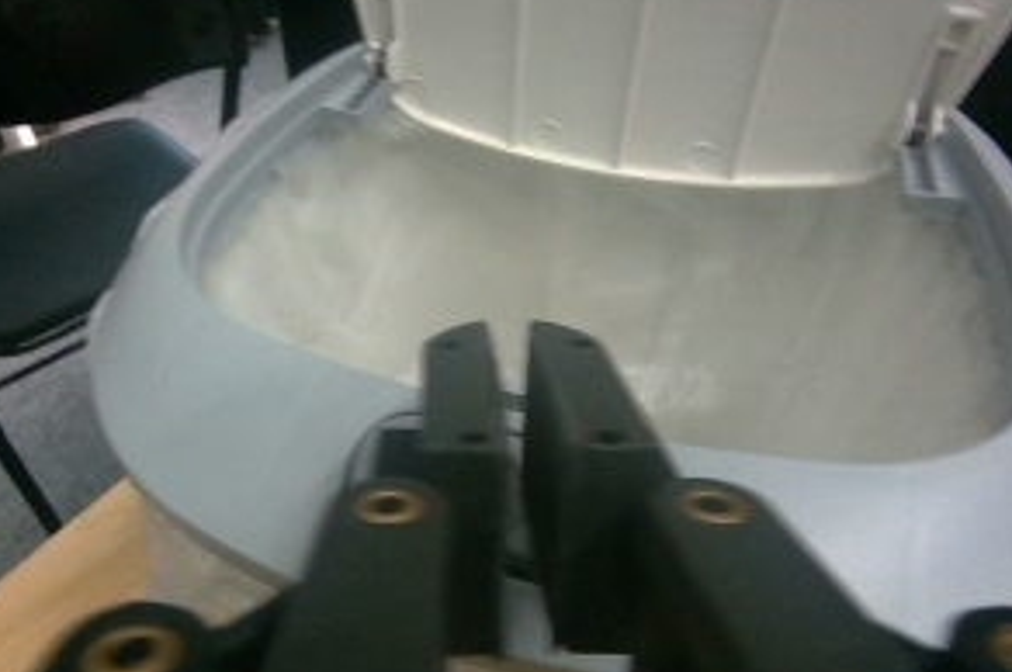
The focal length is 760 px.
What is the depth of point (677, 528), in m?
0.070
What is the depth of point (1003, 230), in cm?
15.6
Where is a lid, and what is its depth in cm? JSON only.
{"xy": [677, 64], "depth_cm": 20.0}
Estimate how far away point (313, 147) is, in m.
0.213
